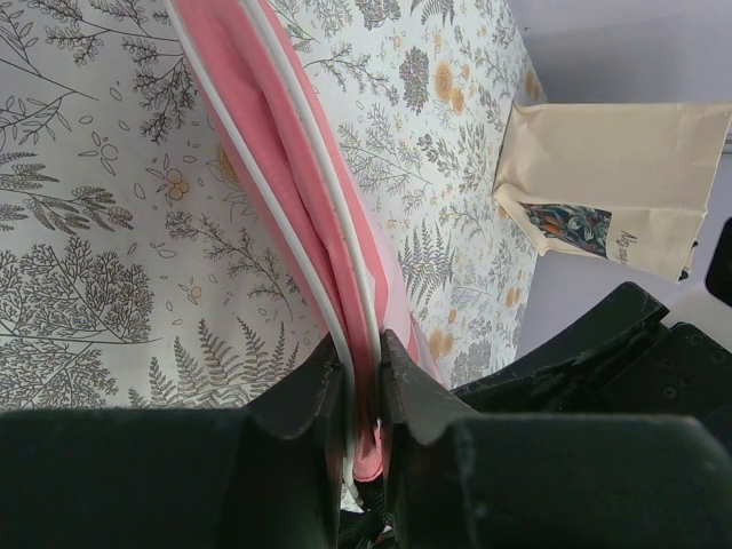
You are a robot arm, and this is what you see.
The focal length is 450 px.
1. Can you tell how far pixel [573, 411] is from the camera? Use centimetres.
I'd estimate 20.9 cm.
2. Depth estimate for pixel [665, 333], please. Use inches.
Somewhere near 7.5 in.
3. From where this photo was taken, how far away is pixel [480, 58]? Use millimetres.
The depth is 553 mm.
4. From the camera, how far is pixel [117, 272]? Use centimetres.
23.9 cm from the camera.
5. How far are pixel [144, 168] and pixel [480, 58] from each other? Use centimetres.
That's roughly 46.0 cm.
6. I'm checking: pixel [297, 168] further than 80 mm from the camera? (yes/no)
yes
